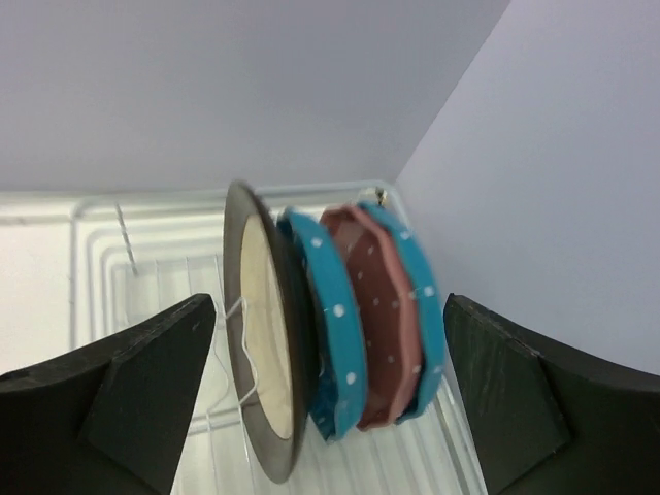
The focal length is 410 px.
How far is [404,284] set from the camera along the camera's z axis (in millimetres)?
278

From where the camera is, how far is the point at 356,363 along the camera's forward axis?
0.260m

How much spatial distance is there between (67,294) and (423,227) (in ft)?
1.391

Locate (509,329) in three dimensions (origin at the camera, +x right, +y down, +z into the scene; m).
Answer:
(0.047, 0.021, 0.103)

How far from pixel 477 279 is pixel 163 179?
1.260 ft

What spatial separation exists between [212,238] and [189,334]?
1.207 ft

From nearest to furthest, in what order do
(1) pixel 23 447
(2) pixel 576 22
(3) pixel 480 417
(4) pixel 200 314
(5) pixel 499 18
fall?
(1) pixel 23 447 < (3) pixel 480 417 < (4) pixel 200 314 < (2) pixel 576 22 < (5) pixel 499 18

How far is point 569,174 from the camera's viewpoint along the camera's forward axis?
0.341 meters

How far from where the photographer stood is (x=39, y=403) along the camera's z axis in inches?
2.42

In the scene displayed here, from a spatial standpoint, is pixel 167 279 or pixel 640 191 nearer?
pixel 640 191

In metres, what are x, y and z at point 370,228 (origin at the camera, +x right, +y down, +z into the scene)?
(0.034, -0.013, 0.309)

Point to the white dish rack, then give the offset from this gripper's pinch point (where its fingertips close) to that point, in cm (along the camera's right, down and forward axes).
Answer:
(103, 248), offset (-24.2, -1.8, 28.9)

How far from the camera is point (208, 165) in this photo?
1.570 ft

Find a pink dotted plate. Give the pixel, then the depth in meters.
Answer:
[375,319], 0.288 meters

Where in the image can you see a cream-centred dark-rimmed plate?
(264,340)

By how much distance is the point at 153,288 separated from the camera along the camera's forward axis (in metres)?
0.430

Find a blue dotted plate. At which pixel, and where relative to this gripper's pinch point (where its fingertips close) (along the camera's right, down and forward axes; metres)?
(330, 330), offset (0.002, 0.031, 0.102)

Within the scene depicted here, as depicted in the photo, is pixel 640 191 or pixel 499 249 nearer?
pixel 640 191

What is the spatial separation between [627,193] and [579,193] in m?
0.039

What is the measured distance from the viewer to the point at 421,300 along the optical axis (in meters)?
0.279

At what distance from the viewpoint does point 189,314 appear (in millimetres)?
124
